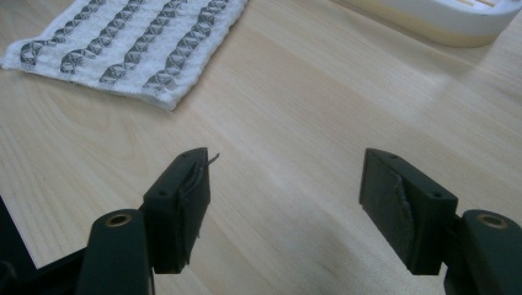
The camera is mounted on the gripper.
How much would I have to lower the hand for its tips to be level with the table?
1.2 inches
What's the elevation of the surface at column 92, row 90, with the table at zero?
0.0 inches
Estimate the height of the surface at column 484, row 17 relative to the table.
0.7 inches
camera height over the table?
5.3 inches
